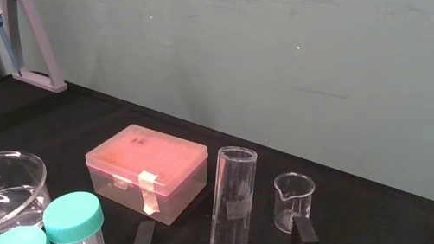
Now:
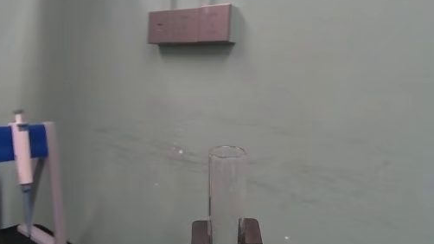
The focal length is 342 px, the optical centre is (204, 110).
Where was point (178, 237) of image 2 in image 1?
[183, 70]
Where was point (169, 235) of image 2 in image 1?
[173, 70]
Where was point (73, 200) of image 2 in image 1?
[71, 53]
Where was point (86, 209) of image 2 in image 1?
[86, 60]
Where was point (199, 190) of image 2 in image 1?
[198, 15]
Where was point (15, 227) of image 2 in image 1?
[10, 75]
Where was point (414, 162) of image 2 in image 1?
out of view
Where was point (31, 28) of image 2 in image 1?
out of view
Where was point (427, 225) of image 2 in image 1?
out of view
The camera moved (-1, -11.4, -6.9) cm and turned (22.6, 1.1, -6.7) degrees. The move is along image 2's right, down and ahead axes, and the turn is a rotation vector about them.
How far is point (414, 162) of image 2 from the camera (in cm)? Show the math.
Match in image 1: out of view, so can't triangulate
Depth by eye ~ 61.5 cm
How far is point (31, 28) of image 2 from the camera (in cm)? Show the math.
Match in image 1: out of view, so can't triangulate
Depth by eye ~ 138.8 cm
